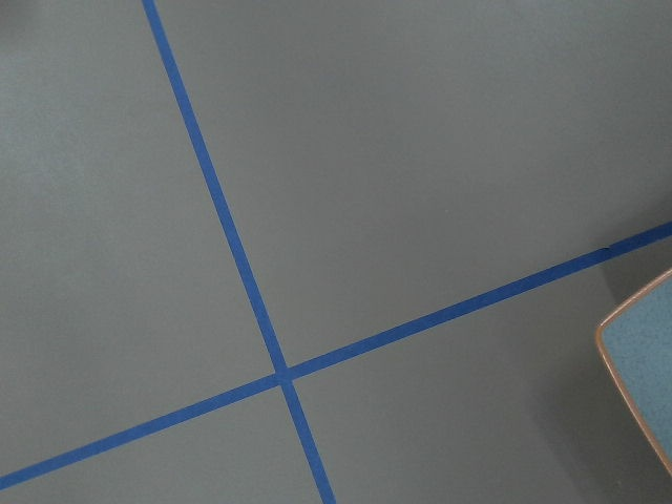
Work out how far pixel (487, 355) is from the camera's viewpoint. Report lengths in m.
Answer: Around 0.375 meters.
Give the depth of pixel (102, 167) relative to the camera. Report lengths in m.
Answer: Close to 0.417 meters.
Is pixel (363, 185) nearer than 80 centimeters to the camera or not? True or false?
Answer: true
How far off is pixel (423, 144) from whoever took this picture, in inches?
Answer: It's about 15.4 inches away.
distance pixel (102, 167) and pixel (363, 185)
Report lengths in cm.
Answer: 22.4 centimeters or so.
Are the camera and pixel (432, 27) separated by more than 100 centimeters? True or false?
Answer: false
